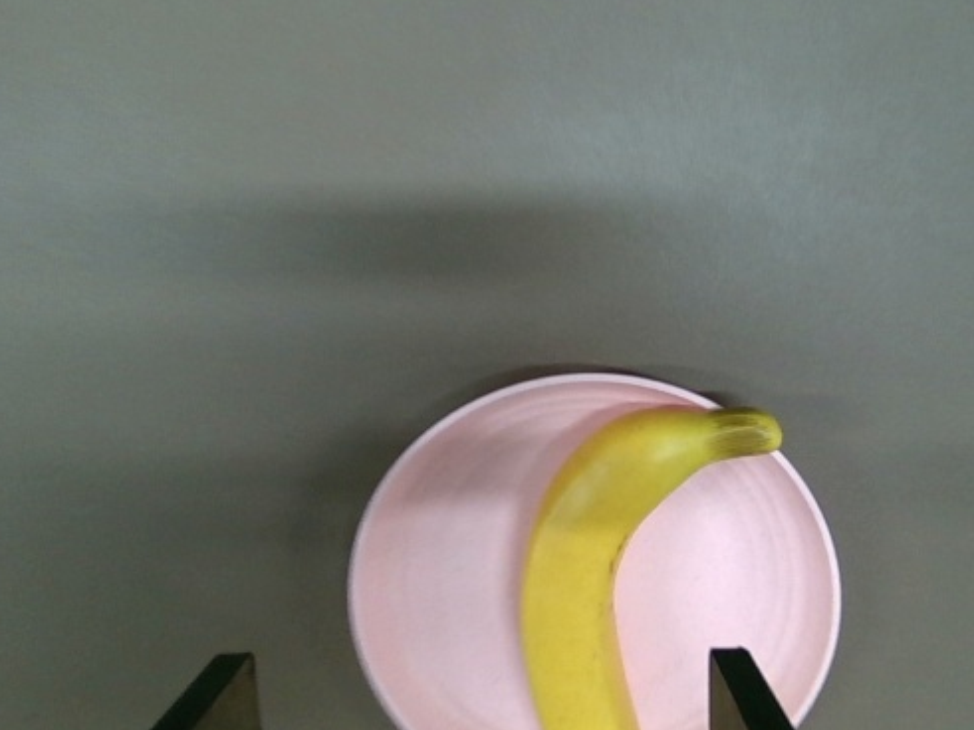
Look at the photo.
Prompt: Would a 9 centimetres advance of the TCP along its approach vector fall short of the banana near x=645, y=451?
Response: Yes

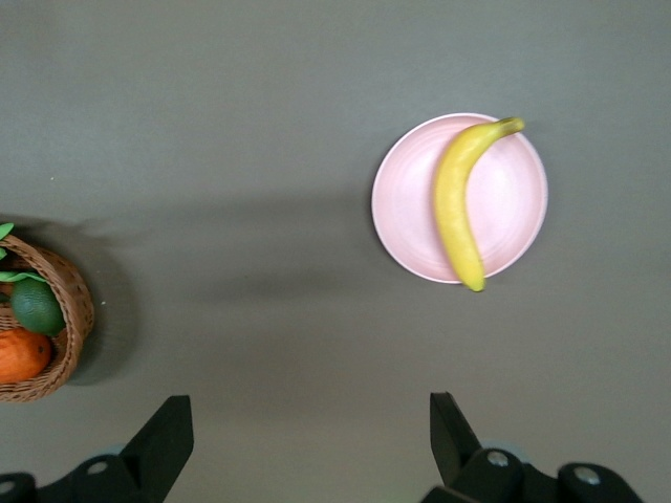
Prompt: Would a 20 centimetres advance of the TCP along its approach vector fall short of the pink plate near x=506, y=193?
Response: Yes

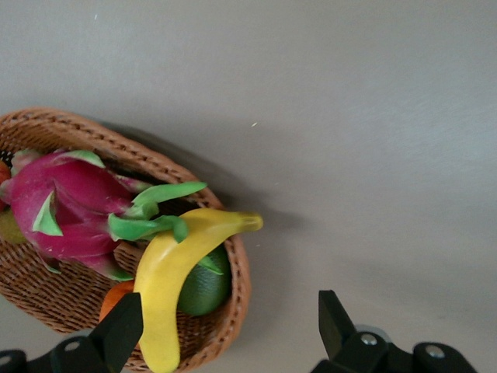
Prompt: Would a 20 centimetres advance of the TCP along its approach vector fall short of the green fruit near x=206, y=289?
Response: No

